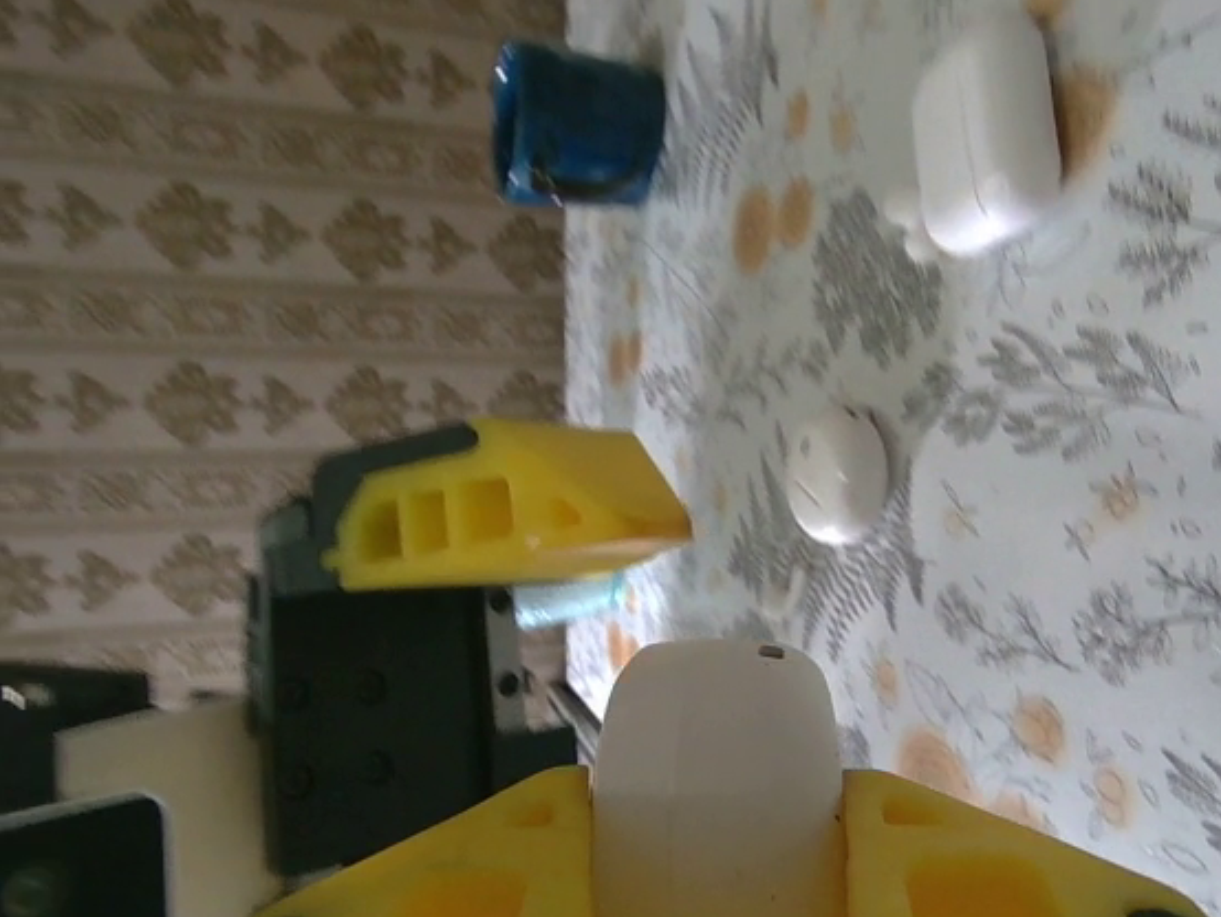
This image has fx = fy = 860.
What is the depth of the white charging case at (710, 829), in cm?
8.5
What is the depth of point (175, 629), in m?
0.704
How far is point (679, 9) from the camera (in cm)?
47.0
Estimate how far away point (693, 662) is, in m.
0.097
